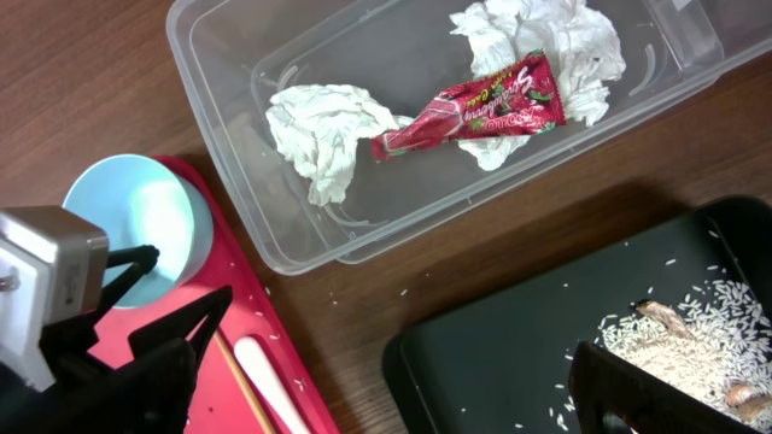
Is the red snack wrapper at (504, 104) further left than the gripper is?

no

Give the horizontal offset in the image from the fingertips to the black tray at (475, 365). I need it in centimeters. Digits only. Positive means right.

7.0

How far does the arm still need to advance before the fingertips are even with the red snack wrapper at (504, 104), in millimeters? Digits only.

207

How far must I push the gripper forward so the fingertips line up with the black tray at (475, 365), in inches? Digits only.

6.0

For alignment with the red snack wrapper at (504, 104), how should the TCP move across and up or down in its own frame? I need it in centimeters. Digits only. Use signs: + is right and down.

8.3, -2.9

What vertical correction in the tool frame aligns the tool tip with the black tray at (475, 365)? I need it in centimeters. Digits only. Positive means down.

15.7

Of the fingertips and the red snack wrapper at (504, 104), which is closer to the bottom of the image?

the fingertips

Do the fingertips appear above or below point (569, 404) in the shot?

above

